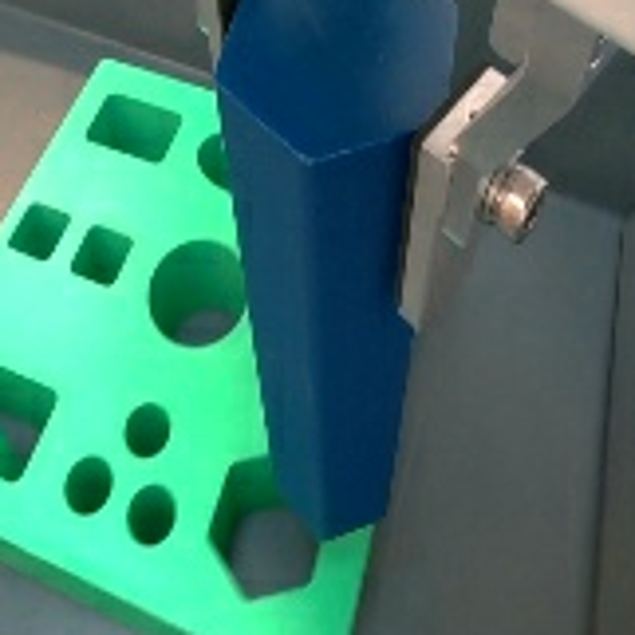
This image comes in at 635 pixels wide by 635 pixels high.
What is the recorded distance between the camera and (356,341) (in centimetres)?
14.7

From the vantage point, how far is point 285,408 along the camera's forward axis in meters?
0.18

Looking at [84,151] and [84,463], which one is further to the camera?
[84,151]

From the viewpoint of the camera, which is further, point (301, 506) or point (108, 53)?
point (108, 53)

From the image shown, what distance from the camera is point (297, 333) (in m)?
0.14

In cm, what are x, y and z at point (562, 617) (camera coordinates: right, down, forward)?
(12.0, 11.1, 30.2)

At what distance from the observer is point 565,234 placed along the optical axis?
1.334 feet

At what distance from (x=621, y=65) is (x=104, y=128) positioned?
313mm

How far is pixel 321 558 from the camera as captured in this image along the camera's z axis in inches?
10.25

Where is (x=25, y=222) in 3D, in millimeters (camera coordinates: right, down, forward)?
(-163, -40, 340)

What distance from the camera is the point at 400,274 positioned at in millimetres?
132

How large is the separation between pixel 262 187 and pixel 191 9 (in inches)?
13.91

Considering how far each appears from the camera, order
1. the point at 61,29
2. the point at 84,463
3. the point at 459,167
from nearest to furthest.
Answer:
the point at 459,167
the point at 84,463
the point at 61,29

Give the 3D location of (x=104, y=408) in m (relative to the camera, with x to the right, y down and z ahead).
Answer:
(-0.100, 0.032, 0.287)

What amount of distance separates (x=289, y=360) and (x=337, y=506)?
63mm

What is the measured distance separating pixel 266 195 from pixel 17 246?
0.26m

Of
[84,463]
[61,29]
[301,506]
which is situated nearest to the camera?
[301,506]

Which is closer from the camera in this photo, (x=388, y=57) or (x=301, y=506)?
(x=388, y=57)

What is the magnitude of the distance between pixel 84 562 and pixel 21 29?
36.1 centimetres

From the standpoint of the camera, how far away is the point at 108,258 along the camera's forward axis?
1.147ft

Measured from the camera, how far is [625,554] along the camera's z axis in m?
0.30

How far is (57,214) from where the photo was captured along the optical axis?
1.122 ft

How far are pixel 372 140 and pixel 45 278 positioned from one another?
25.9 cm
